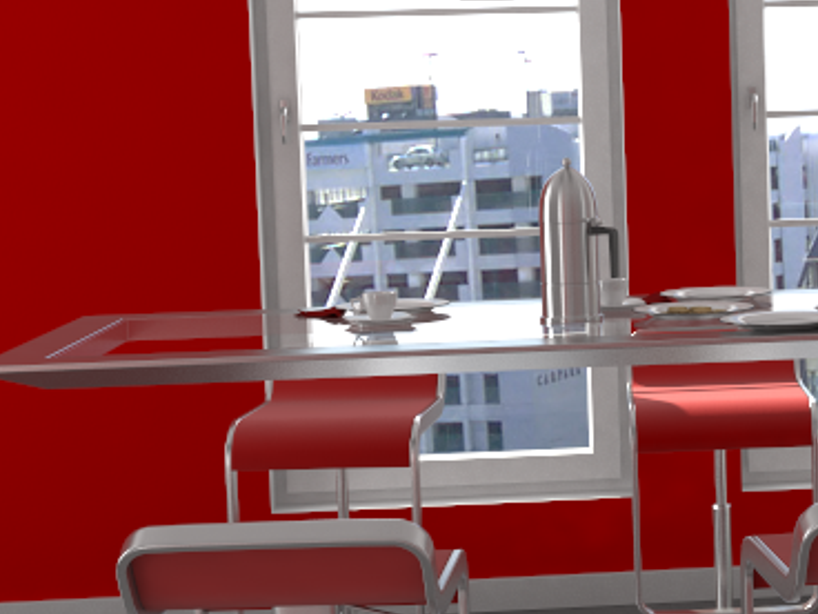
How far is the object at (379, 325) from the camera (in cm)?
351.8
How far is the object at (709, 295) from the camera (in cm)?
379.3
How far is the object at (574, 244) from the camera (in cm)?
348.2
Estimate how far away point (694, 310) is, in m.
3.490
